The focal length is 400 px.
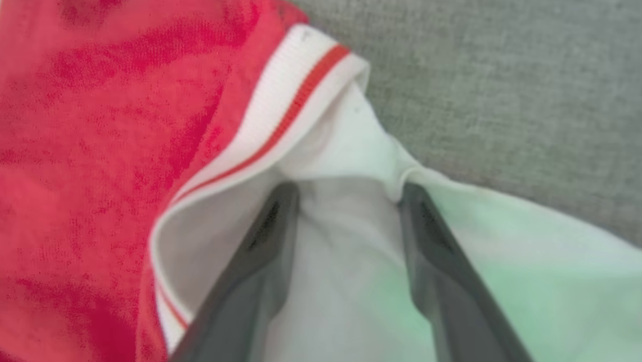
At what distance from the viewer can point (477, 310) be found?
0.228 feet

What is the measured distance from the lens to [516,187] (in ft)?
0.31

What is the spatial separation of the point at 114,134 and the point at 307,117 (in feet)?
0.15

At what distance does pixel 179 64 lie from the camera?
8.7 centimetres

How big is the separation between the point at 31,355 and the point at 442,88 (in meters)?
0.12

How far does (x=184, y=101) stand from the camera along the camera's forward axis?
8.8 centimetres

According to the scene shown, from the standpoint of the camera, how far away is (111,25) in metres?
0.08

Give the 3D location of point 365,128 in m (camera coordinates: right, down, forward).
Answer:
(0.010, -0.012, 0.088)

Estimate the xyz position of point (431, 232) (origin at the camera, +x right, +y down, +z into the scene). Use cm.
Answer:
(2.4, 1.1, 8.5)

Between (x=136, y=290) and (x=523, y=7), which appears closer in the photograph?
(x=523, y=7)

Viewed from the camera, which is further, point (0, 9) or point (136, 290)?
point (136, 290)

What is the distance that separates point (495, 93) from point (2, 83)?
0.353 feet

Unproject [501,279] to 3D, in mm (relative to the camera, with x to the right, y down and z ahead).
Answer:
(45, 24, 97)

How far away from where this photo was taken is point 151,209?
95 mm

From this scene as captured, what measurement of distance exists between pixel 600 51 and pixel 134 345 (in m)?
0.13

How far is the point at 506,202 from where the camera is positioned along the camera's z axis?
9.4cm

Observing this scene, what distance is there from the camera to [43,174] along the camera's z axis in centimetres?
9.3

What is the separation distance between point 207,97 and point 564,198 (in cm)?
8.8

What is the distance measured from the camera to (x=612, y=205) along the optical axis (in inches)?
3.70

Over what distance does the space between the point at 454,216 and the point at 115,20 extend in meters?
0.09
